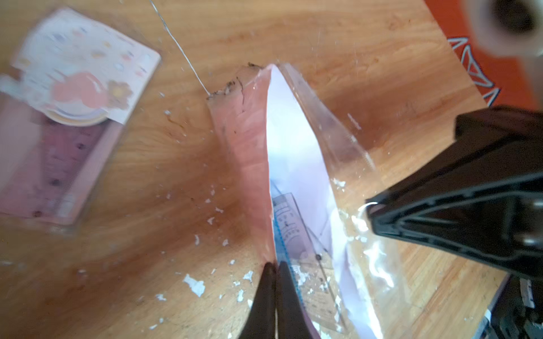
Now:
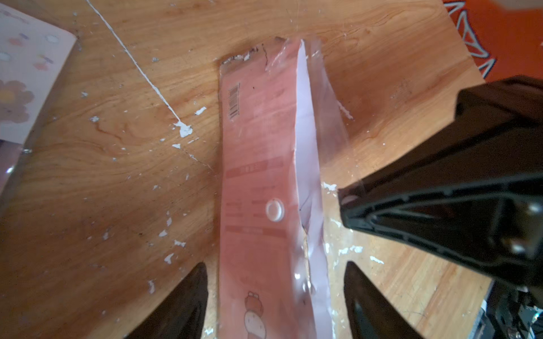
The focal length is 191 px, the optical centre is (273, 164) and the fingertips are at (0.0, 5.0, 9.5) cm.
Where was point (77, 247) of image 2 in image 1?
[149, 201]
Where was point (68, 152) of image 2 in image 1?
[148, 133]
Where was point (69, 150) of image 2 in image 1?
[149, 132]
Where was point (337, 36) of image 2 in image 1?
[349, 63]
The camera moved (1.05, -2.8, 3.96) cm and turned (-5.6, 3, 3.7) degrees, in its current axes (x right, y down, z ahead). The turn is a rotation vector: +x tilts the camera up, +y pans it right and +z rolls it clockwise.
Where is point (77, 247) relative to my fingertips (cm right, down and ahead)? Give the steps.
Match in image 1: (149, 201)
Lens distortion: small
With the camera's turn undone = (149, 201) rotated by (5.6, -3, -3.7) degrees = (139, 191)
Disparity in x = 139 − 77 = 62 px
Pixels from centre = 139 − 273 = -134 px
Depth = (focal length × move right − pixels from centre × move ahead) ÷ disparity = (191 × 1.05 − (-134) × 3.96) ÷ 62 = (200.55 − (-530.64)) ÷ 62 = 731.19 ÷ 62 = 11.8 cm
Right of the camera ≈ -12.2 cm
Down from the camera ≈ 4.9 cm
Offset = (right, down, depth) − fingertips = (-12.2, 4.9, 11.8) − (0.0, 5.0, 9.5) = (-12.2, -0.1, 2.3) cm
Would closing now pinch that exact spot? no
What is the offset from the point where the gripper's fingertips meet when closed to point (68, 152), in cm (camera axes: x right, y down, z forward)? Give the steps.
Match in image 1: (148, 133)
Lens distortion: small
With the camera's turn undone = (148, 133) rotated by (5.6, -3, -3.7) degrees = (128, 121)
Disparity in x = 128 − 68 = 60 px
Pixels from centre = 128 − 273 = -145 px
Depth = (focal length × move right − pixels from centre × move ahead) ÷ disparity = (191 × 1.05 − (-145) × 3.96) ÷ 60 = (200.55 − (-574.2)) ÷ 60 = 774.75 ÷ 60 = 12.9 cm
Right of the camera ≈ -14.0 cm
Down from the camera ≈ -0.8 cm
Offset = (right, down, depth) − fingertips = (-14.0, -0.8, 12.9) − (0.0, 5.0, 9.5) = (-14.0, -5.8, 3.4) cm
Would closing now pinch that exact spot? no
